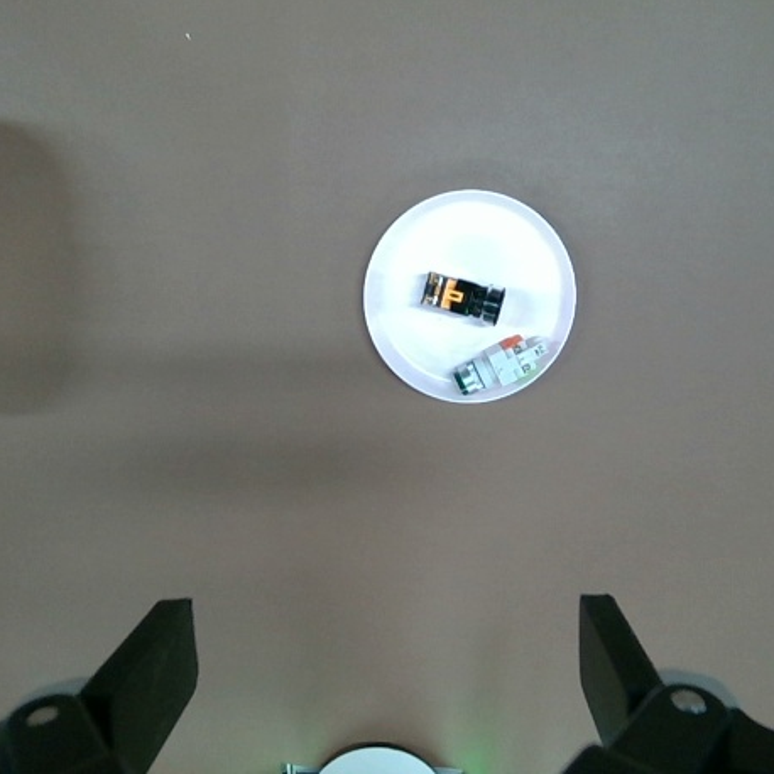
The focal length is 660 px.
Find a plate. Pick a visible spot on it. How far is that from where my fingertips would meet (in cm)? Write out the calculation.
Where the fingertips would meet: pixel (386, 609), depth ≈ 16.4 cm
Plate: pixel (480, 237), depth ≈ 56.9 cm
Forward = object depth - fingertip depth = 56.9 - 16.4 = 40.5 cm
Right of the fingertips ≈ 5.5 cm
Down from the fingertips ≈ -17.6 cm
Straight-line distance = √(forward² + right² + down²) = √(40.5² + 5.5² + (-17.6)²) = 44.5 cm
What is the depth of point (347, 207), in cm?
56.8
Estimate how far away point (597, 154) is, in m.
0.563
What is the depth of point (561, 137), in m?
0.560
